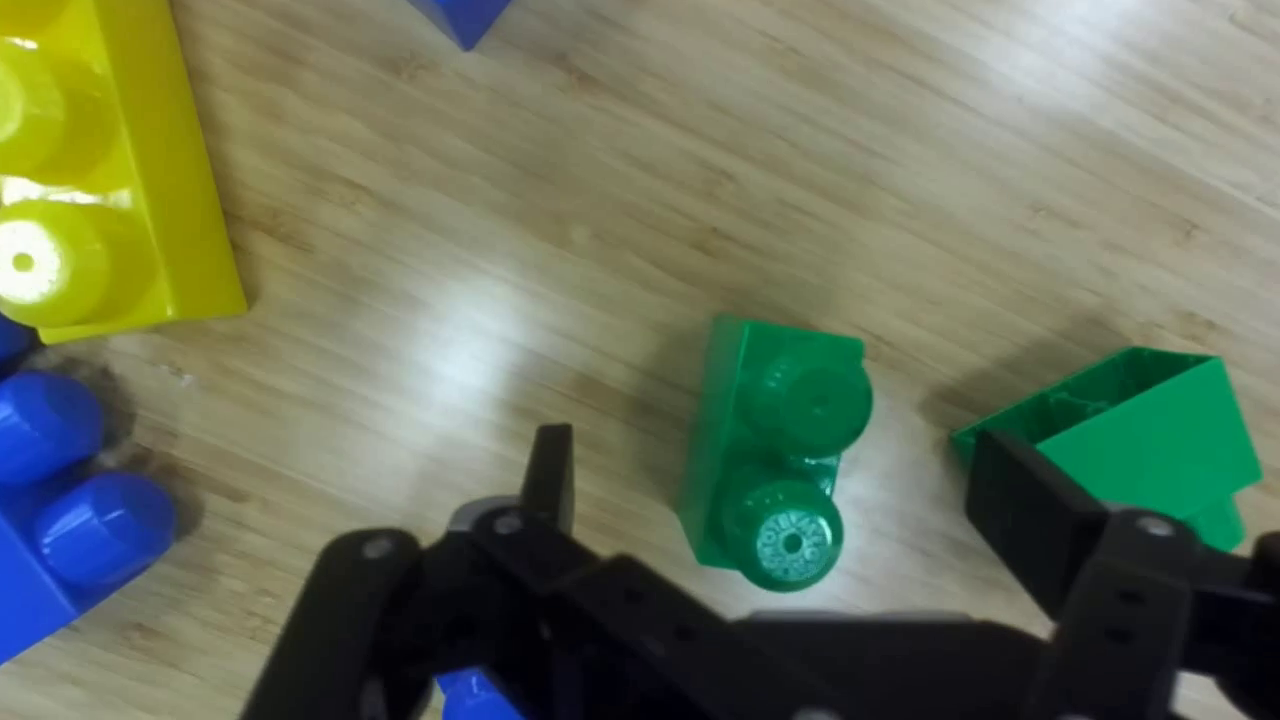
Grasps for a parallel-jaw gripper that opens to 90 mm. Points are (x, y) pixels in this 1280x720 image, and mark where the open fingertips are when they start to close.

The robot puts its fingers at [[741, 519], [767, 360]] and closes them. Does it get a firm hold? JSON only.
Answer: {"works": false, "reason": "too_narrow"}

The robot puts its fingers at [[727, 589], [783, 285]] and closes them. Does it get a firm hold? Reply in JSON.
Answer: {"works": true}

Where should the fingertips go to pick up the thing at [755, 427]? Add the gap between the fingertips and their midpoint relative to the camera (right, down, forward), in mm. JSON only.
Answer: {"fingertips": [[667, 426], [867, 460]], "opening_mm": 54, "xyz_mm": [34, 21, 192]}

